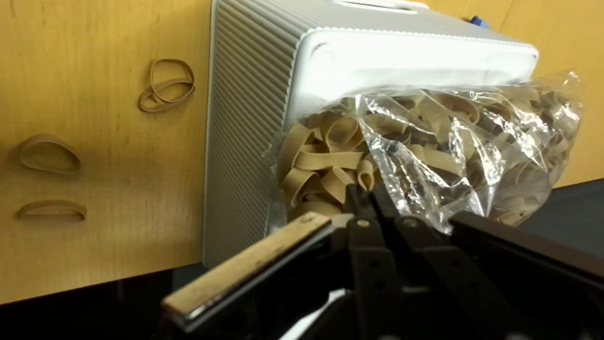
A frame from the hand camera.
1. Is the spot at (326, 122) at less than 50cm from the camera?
Yes.
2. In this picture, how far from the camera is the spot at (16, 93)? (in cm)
30.4cm.
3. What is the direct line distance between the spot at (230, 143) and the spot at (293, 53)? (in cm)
14.0cm.
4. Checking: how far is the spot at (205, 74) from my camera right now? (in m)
0.368m.
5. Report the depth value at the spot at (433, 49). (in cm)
28.4cm.
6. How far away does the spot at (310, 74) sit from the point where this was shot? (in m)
0.238m.
